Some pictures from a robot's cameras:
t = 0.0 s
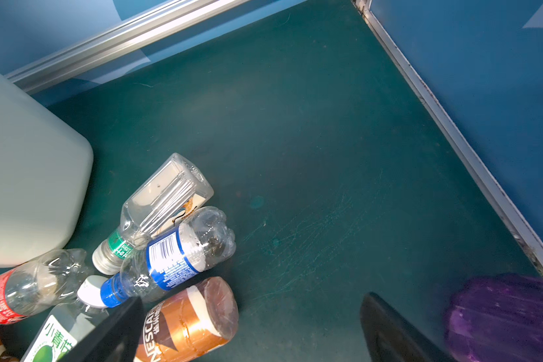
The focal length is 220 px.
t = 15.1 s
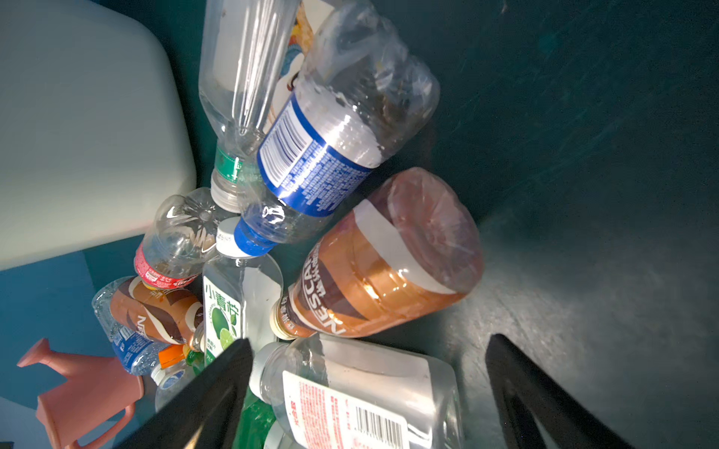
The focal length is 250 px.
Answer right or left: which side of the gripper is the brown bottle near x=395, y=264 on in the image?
right
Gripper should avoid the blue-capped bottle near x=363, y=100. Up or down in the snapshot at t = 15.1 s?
down
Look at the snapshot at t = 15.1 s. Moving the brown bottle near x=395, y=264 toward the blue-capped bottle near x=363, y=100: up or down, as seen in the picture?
up
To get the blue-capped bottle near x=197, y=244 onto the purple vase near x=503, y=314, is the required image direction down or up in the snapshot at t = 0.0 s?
down
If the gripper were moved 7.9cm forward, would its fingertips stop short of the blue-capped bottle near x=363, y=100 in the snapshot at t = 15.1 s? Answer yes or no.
no
